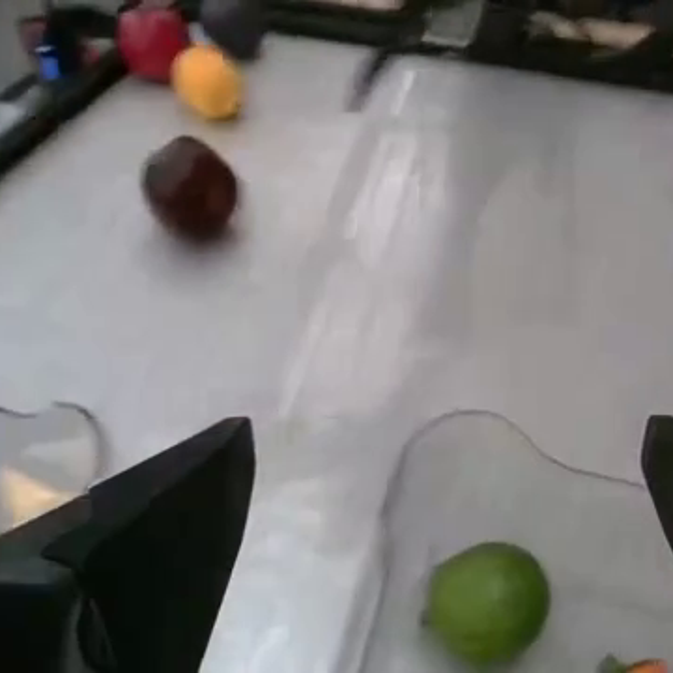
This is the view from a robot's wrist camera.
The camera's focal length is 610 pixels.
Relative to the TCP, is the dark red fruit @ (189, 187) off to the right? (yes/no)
no
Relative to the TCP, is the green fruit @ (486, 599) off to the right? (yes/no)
yes
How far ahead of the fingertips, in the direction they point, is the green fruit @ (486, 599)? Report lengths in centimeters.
9.4cm
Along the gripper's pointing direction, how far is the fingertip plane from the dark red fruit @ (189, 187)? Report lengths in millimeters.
319mm
